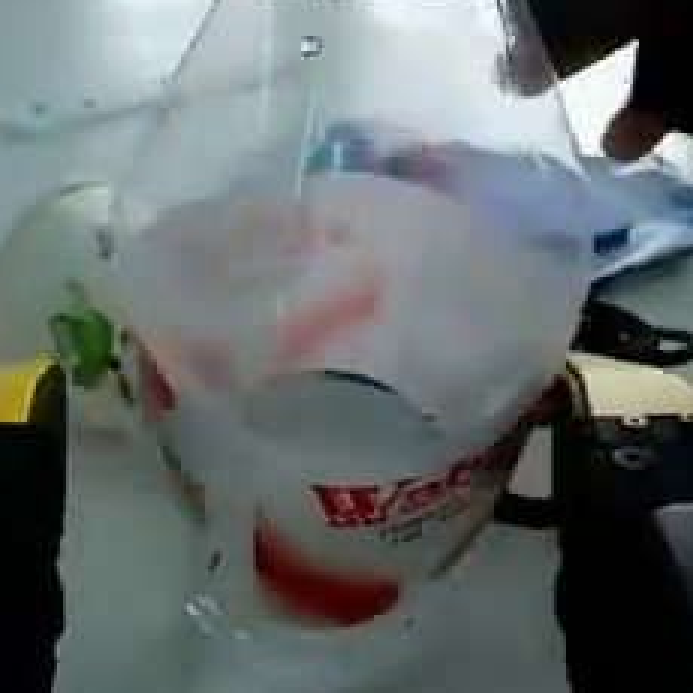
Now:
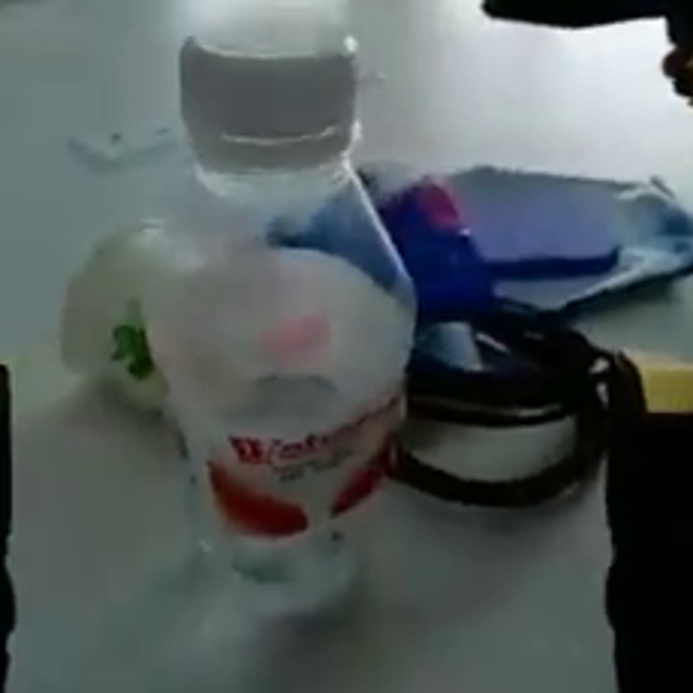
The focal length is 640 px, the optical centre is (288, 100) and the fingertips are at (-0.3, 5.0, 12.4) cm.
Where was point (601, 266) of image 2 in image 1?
[611, 243]
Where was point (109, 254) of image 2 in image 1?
[34, 224]
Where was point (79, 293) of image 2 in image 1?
out of view
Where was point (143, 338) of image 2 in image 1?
[99, 329]
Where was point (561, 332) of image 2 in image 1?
[604, 311]
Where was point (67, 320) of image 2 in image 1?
out of view
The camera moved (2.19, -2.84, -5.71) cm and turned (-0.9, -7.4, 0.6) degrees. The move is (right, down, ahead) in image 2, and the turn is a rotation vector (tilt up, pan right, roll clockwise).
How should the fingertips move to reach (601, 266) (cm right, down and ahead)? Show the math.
Same point in image 1: (611, 243)
Lens distortion: noticeable, but triangulation still works here
Corrected for the turn = (611, 243) rotated by (0.9, 7.4, -0.6) degrees = (723, 239)
Disparity in x = 723 - 601 = 122 px
Pixels from centre = 723 - 288 = 435 px
Depth = (focal length · move right - pixels from centre · move ahead) / disparity = (640 · 2.19 - 435 · (-5.71)) / 122 = (1401.6 - (-2483.85)) / 122 = 3885.45 / 122 = 31.8 cm
Right of the camera ≈ 17.4 cm
Down from the camera ≈ 9.3 cm
Offset = (right, down, depth) - fingertips = (17.4, 9.3, 31.8) - (-0.3, 5.0, 12.4) = (17.7, 4.3, 19.4) cm
Between the fingers? no
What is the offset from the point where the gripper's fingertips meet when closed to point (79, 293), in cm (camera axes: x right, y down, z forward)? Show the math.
Same point in image 1: out of view, so can't triangulate
Depth by eye ≈ 22.9 cm
Right of the camera ≈ -8.1 cm
Down from the camera ≈ 7.4 cm
Offset = (right, down, depth) - fingertips = (-8.1, 7.4, 22.9) - (-0.3, 5.0, 12.4) = (-7.8, 2.4, 10.5) cm
Between the fingers? no
